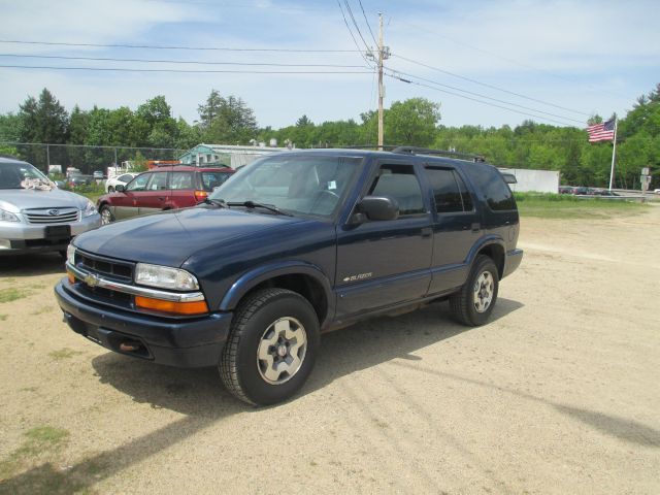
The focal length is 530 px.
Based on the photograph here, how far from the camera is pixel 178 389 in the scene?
157 inches

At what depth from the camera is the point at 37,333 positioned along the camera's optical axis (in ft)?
16.9

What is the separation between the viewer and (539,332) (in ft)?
19.5

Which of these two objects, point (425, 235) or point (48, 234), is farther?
point (48, 234)

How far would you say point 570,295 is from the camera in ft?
26.0

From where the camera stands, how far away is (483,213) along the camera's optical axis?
5.85 meters

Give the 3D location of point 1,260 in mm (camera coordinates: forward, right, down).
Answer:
(8875, -5469, 215)

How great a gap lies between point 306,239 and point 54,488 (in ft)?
6.98

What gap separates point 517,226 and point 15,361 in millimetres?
5527

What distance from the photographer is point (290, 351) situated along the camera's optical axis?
3812 millimetres

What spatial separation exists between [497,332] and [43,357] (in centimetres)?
448

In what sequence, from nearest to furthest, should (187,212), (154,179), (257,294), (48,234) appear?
(257,294), (187,212), (48,234), (154,179)

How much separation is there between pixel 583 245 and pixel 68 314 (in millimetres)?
13493

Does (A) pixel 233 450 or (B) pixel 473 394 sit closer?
(A) pixel 233 450

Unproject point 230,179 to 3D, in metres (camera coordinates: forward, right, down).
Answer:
(5.21, -0.97, -0.66)

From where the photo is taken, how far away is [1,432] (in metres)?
3.27

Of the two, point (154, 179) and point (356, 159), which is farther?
point (154, 179)

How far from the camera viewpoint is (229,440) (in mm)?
3295

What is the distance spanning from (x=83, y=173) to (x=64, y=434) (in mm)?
25962

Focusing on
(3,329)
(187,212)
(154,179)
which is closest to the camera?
(187,212)

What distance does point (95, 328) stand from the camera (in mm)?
3568

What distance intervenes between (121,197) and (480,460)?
11017mm

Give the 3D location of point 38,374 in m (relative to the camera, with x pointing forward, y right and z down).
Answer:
(4.16, -2.28, 0.99)
